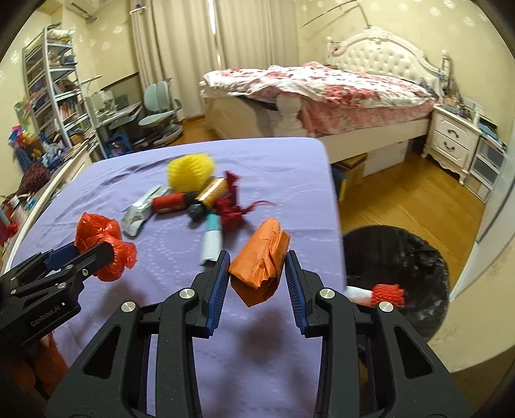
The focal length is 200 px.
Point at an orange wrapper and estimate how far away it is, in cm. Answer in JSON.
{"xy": [256, 269], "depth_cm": 10.4}
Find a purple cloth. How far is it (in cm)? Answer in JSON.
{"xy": [256, 368], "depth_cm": 11.4}
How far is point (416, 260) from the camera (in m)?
0.297
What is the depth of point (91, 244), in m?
0.131
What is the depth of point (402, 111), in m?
0.942
